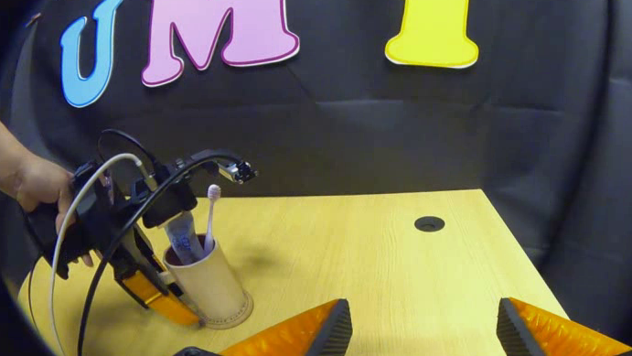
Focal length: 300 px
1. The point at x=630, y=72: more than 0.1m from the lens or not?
Yes
